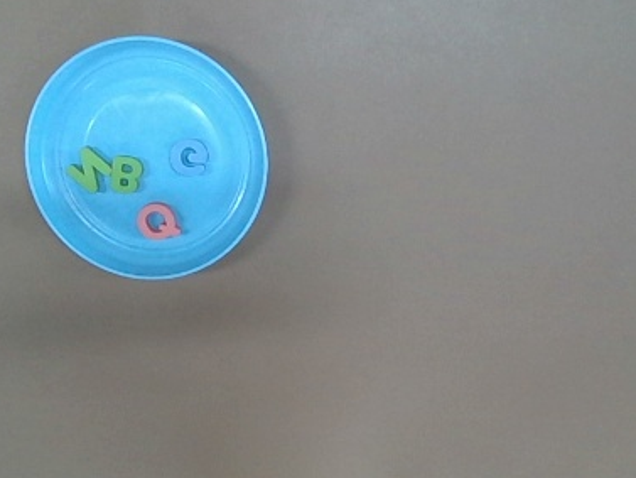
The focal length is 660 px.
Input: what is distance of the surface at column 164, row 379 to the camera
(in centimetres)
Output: Approximately 60.4 cm.
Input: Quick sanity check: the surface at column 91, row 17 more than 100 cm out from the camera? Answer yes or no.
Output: No.
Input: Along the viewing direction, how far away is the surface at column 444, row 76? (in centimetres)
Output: 55.0 cm.
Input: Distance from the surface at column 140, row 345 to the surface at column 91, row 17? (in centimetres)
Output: About 28.5 cm apart.
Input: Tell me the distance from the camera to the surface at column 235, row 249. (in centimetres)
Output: It's roughly 57.9 cm from the lens.
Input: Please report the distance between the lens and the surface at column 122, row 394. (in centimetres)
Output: Roughly 60.7 cm from the viewpoint.
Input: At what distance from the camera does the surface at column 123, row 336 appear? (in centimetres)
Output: Roughly 59.5 cm from the viewpoint.
